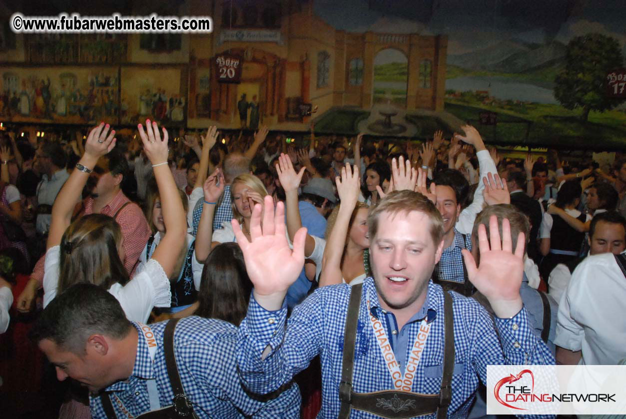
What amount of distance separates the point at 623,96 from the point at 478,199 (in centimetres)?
1024

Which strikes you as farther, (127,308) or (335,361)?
(127,308)

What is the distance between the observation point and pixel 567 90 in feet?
55.9

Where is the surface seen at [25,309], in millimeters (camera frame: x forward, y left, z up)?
(3186, 1819, -636)

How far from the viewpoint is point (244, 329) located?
1604 millimetres

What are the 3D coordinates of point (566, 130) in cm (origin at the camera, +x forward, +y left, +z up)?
(1709, -861, 270)

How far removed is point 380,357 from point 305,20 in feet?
58.3

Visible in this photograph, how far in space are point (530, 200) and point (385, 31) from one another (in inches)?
559

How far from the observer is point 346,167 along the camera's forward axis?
105 inches

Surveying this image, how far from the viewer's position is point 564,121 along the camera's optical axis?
1711 cm

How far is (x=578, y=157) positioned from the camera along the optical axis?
16.1 meters

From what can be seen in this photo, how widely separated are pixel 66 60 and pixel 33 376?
62.0 feet

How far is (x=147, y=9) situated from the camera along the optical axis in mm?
18922

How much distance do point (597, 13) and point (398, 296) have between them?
61.8 ft

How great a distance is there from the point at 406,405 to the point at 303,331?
0.45 meters

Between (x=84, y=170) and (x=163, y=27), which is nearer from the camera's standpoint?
(x=84, y=170)

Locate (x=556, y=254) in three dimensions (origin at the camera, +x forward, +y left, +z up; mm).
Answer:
(5254, -2547, -475)

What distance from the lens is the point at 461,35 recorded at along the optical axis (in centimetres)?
1747

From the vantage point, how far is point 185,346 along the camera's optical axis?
6.05ft

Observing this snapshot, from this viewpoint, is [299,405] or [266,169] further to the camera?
[266,169]

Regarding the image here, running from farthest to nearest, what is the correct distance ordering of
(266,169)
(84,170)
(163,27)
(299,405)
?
(163,27) > (266,169) > (84,170) > (299,405)

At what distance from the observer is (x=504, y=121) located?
17375 mm

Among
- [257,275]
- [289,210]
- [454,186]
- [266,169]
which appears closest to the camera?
[257,275]
